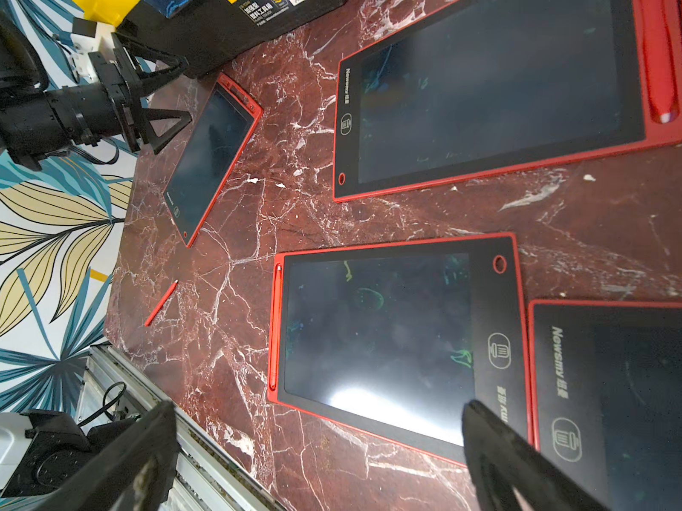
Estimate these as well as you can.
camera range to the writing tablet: 43.5 centimetres.
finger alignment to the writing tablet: 16.6 centimetres left, 0.6 centimetres up.
